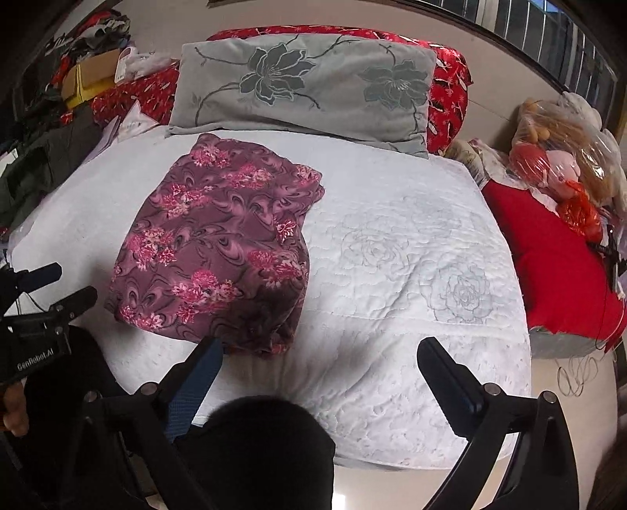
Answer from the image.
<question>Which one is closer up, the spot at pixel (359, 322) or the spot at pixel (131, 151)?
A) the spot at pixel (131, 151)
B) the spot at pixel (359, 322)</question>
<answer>B) the spot at pixel (359, 322)</answer>
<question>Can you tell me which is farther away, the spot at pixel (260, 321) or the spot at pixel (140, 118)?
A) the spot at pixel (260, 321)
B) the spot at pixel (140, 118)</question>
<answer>B) the spot at pixel (140, 118)</answer>
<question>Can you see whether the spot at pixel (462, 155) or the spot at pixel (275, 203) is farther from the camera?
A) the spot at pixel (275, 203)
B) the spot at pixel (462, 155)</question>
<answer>B) the spot at pixel (462, 155)</answer>
